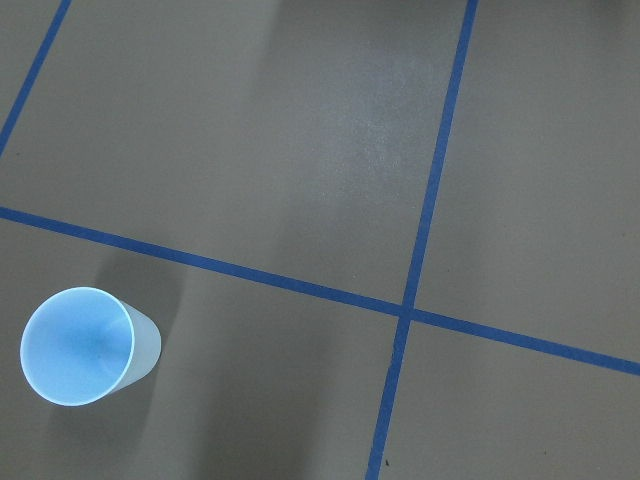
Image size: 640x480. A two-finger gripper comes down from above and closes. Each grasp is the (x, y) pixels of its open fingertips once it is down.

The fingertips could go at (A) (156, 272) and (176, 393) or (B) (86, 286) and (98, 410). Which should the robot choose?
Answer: B

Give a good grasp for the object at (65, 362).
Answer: [[88, 411], [100, 283]]

